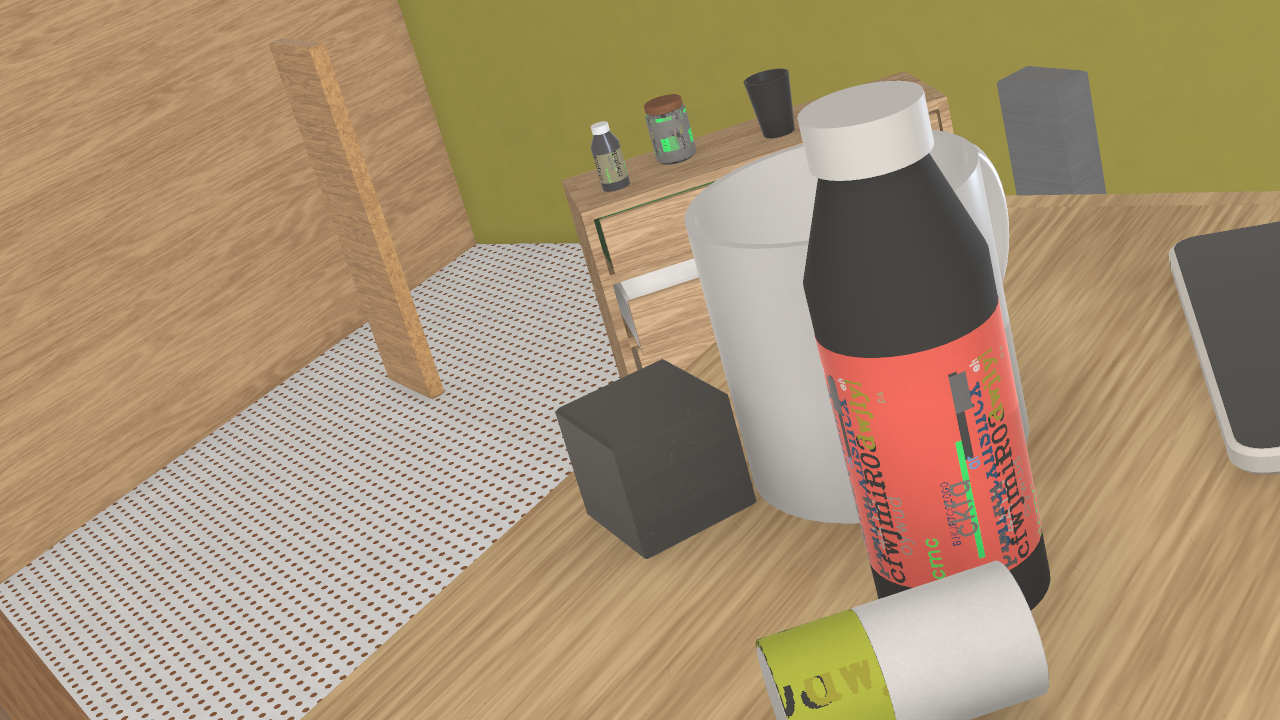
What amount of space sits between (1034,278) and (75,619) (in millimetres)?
3090

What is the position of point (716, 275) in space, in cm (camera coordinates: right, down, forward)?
(2.2, -2.4, 48.1)

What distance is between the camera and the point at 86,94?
3.744 meters

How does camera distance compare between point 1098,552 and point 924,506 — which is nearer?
point 924,506

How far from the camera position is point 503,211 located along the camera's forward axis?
4.688m

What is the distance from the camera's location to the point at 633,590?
0.492 metres

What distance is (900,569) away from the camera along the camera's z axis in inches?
16.90

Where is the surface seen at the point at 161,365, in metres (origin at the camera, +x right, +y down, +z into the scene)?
(-1.113, 0.013, 3.934)

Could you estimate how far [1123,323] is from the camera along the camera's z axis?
562 mm

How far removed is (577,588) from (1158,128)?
327.6cm

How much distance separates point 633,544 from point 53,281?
343.9 cm

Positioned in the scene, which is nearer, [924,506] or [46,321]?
[924,506]

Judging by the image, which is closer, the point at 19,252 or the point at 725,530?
the point at 725,530

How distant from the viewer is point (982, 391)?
1.332 ft

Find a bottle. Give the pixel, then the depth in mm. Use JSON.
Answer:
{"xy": [914, 349], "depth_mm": 397}

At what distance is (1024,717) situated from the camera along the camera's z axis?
0.397 meters

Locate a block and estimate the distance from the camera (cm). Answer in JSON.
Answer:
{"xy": [656, 457], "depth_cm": 49.6}

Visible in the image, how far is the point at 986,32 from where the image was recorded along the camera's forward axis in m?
3.642

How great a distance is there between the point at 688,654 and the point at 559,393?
3295 mm
